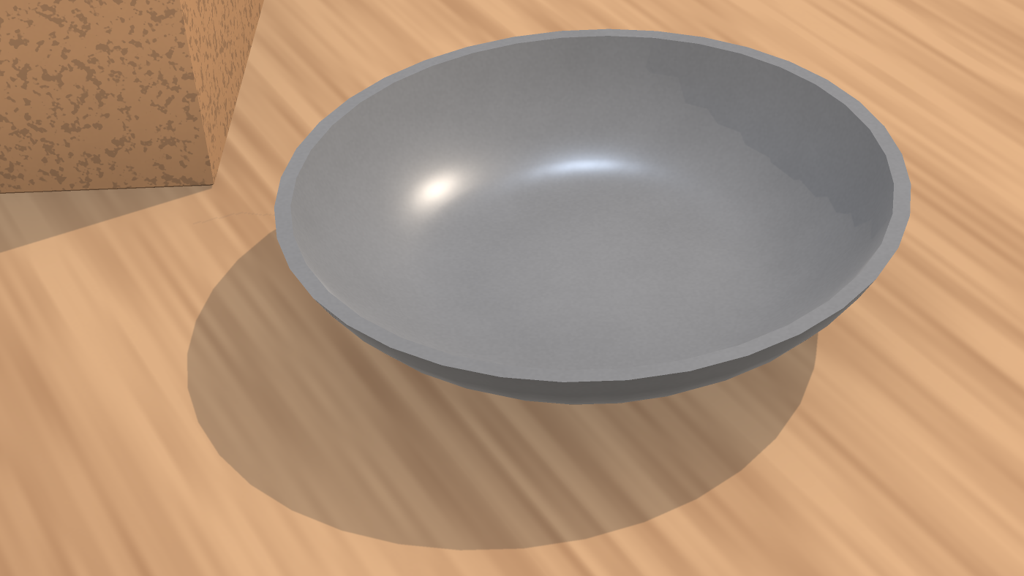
Q: Which of the surface at <499, 420> and the surface at <995, 107> is at the greater distance from the camera?
A: My answer is the surface at <995, 107>.
Q: Say the depth of the surface at <84, 175>.
A: Depth: 377 millimetres.
Q: Checking: how far is the bowl at <592, 213> from my camera right now?
A: I'd estimate 356 millimetres.
Q: Please report the distance between the lens and the surface at <892, 131>.
A: Estimated at 381 millimetres.
Q: What depth does the camera see the surface at <89, 43> at?
A: 358 millimetres, roughly.
